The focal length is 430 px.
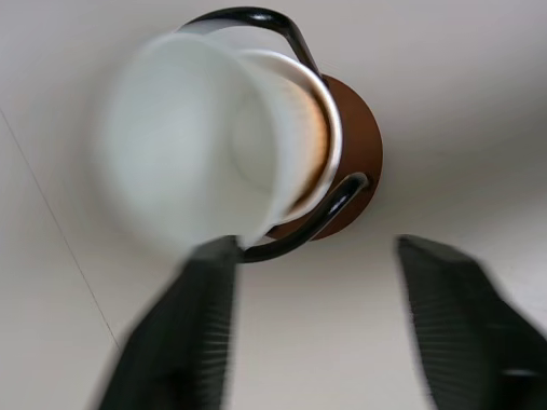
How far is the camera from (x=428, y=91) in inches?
10.08

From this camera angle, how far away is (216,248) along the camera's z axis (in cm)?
8.6

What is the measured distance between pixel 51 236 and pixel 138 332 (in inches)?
11.37

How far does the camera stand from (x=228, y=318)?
0.266 feet

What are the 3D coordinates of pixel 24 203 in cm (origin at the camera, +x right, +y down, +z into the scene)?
(-19.0, -0.1, 32.2)

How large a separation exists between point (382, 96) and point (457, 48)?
50 millimetres

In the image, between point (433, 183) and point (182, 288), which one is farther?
point (433, 183)

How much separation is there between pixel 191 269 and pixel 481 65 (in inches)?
9.36

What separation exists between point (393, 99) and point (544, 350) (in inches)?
8.45

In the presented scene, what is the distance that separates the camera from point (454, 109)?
253 millimetres

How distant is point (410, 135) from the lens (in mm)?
259

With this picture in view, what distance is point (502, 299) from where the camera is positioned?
0.071 meters

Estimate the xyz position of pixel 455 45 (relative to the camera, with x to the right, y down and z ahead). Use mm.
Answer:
(107, -93, 251)

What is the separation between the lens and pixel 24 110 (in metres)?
0.318

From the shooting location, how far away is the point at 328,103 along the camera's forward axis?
0.188 m

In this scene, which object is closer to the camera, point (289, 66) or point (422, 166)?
point (289, 66)

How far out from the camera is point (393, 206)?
0.259m

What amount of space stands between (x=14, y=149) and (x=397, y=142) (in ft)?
0.913

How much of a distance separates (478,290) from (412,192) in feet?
0.638

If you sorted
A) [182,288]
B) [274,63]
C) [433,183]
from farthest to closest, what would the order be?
[433,183] > [274,63] > [182,288]

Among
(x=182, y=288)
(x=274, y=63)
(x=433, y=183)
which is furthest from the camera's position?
(x=433, y=183)

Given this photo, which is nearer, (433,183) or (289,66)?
(289,66)

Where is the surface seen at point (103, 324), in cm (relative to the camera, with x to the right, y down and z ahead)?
(-12.5, 8.7, 30.8)
